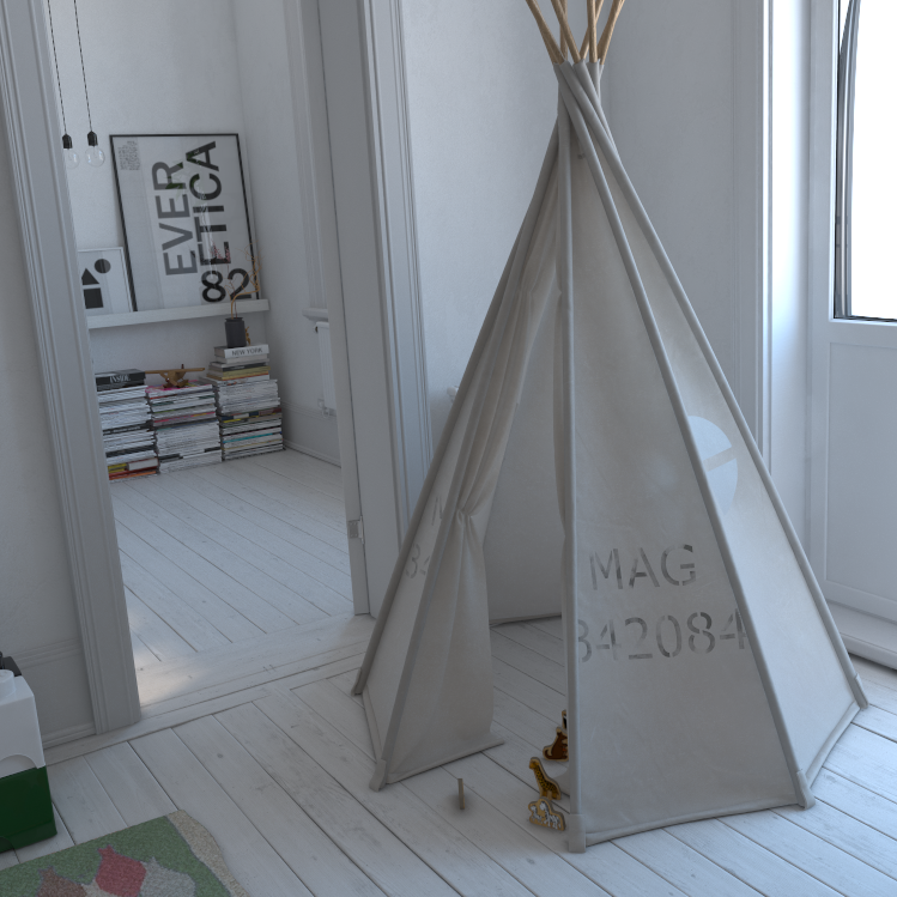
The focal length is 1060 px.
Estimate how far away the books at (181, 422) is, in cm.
521.9
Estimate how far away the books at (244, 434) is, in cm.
543.2
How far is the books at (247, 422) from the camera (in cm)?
542.3
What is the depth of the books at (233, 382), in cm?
539.6
